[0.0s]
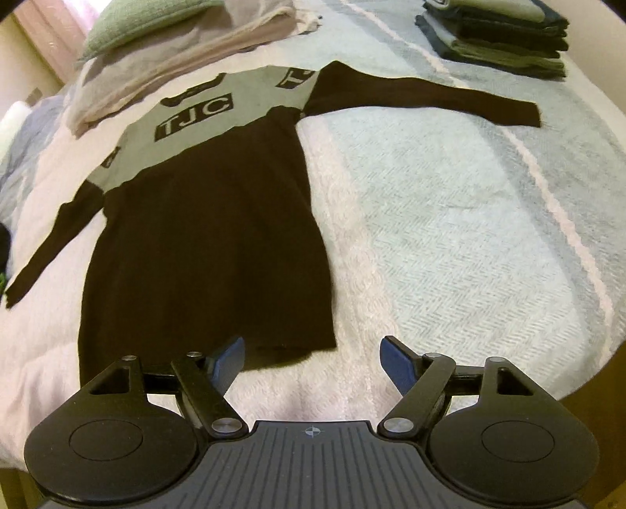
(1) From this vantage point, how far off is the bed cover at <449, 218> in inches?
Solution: 11.1 inches
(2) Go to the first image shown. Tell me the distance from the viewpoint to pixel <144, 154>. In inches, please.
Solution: 17.5 inches
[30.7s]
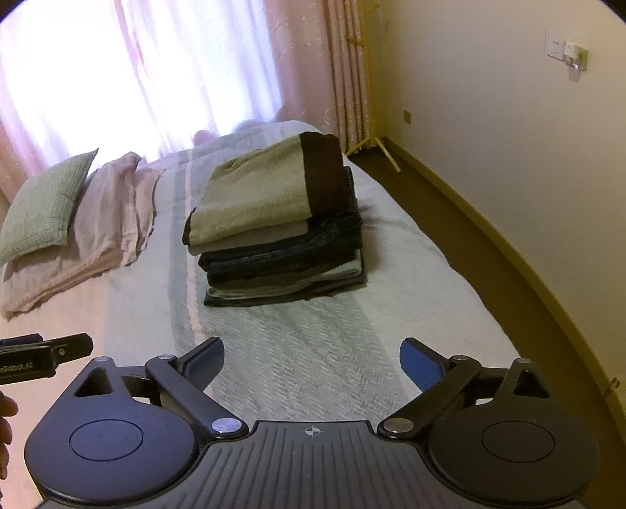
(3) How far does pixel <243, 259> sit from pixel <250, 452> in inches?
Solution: 21.8 inches
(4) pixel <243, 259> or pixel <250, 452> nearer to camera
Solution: Pixel <250, 452>
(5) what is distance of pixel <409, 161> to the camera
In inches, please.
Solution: 79.7 inches
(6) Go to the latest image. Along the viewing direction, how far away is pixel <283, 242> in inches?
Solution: 22.9 inches
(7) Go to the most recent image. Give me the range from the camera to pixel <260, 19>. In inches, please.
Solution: 49.9 inches
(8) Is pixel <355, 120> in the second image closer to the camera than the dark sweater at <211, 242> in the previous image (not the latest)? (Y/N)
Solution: N
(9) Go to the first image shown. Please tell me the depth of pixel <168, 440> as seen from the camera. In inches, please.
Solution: 1.9 inches
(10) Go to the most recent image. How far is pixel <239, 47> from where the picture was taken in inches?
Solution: 53.4 inches
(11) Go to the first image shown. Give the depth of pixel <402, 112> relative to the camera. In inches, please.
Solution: 14.2 inches
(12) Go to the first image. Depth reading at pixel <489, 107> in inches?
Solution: 13.4 inches
